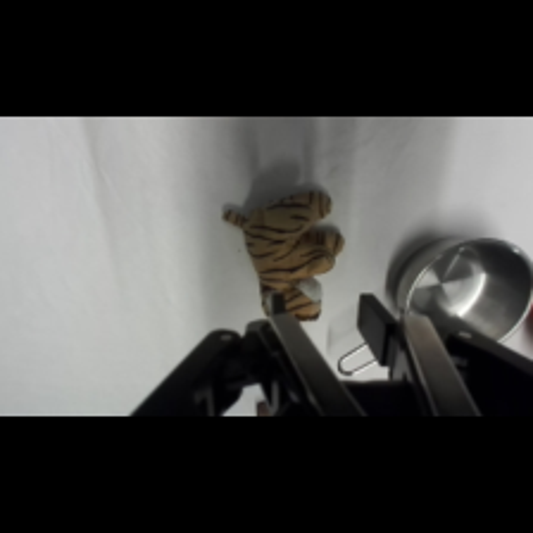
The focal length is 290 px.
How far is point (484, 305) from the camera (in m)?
0.339
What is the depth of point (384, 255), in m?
0.325
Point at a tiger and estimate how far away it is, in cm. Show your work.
Pixel: (284, 246)
Edge pixels: (275, 203), (316, 320)
Apparent size = √((316 - 275)² + (320 - 203)²) = 124 px
Real size ≈ 11.9 cm
Distance from the camera = focal length × real size / apparent size = 290 × 11.9 / 124 = 27.8 cm
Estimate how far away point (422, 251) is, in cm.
31.8
